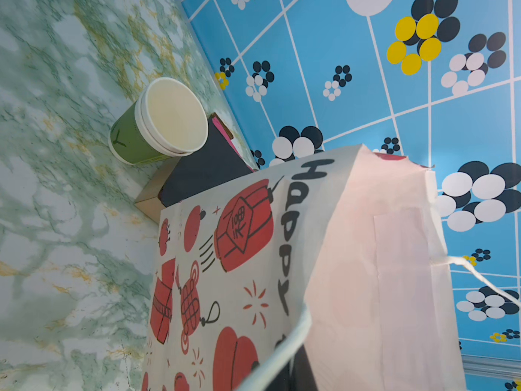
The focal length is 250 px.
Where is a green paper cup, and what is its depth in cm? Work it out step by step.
Position in the image: (160, 128)
Opposite edges: (131, 164), (194, 94)
Size in the image = sqrt((194 - 131)^2 + (164 - 94)^2) = 94 px
Actual size: about 12.9 cm
Depth = focal length * actual size / size in the image = 250 * 12.9 / 94 = 34.3 cm
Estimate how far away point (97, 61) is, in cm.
37.2
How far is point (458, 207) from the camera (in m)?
0.558
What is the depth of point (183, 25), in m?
0.529
